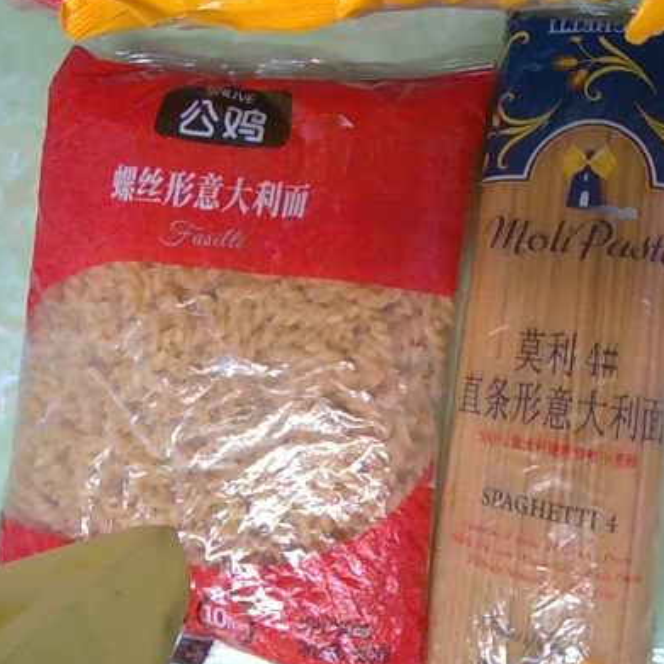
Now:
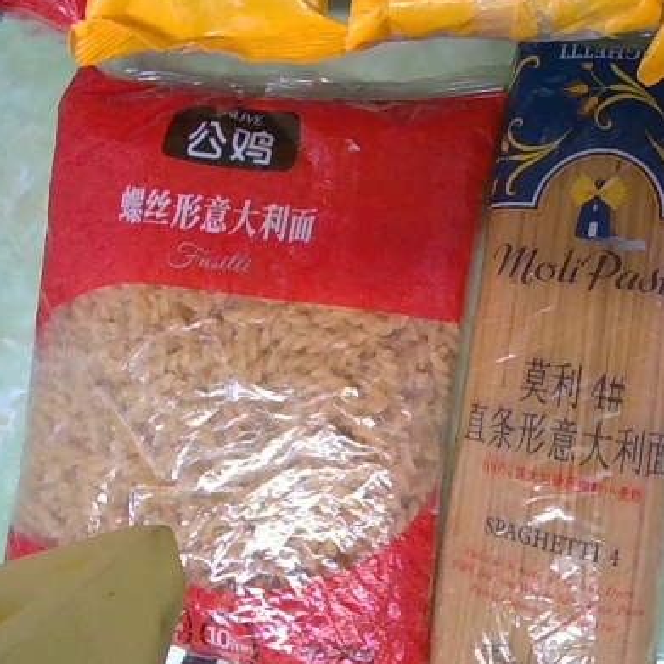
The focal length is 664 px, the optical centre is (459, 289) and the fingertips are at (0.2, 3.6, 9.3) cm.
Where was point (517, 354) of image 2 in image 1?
[511, 324]
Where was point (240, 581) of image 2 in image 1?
[236, 559]
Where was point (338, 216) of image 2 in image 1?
[331, 191]
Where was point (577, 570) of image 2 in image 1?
[574, 538]
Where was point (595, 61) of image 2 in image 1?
[583, 35]
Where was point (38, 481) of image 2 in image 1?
[29, 465]
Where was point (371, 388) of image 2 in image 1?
[365, 361]
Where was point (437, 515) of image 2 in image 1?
[434, 489]
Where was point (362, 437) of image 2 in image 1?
[357, 410]
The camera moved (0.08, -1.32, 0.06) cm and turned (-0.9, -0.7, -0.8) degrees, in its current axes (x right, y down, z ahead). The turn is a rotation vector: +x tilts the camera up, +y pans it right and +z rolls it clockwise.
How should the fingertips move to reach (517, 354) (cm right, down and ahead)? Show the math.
Match in image 1: (511, 324)
Lens distortion: small
With the camera's turn undone = (511, 324) rotated by (0.9, 0.7, 0.8) degrees = (519, 314)
Parallax in y = 314 - 354 = -40 px
Pixels from centre = 314 - 289 = 25 px
Depth = (focal length * move down - pixels from centre * move ahead) / parallax = (664 * (-1.32) - 25 * 0.06) / (-40) = (-876.48 - 1.5) / (-40) = -877.98 / (-40) = 21.9 cm
Right of the camera = (x - centre x) * depth / focal length = (517 - 459) * 21.9 / 664 = 1.9 cm
Down from the camera = (y - centre y) * depth / focal length = (354 - 289) * 21.9 / 664 = 2.1 cm
Offset = (right, down, depth) - fingertips = (1.9, 2.1, 21.9) - (0.2, 3.6, 9.3) = (1.7, -1.5, 12.6) cm
Between the fingers? no
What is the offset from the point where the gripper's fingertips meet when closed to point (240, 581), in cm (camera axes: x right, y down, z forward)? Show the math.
Match in image 1: (236, 559)
Lens distortion: small
With the camera's turn undone = (236, 559) rotated by (0.9, 0.7, 0.8) degrees = (243, 543)
Parallax in y = 543 - 581 = -38 px
Pixels from centre = 543 - 289 = 254 px
Depth = (focal length * move down - pixels from centre * move ahead) / parallax = (664 * (-1.32) - 254 * 0.06) / (-38) = (-876.48 - 15.24) / (-38) = -891.72 / (-38) = 23.5 cm
Right of the camera = (x - centre x) * depth / focal length = (240 - 459) * 23.5 / 664 = -7.8 cm
Down from the camera = (y - centre y) * depth / focal length = (581 - 289) * 23.5 / 664 = 10.3 cm
Offset = (right, down, depth) - fingertips = (-7.8, 10.3, 23.5) - (0.2, 3.6, 9.3) = (-8.0, 6.7, 14.2) cm
Between the fingers? no
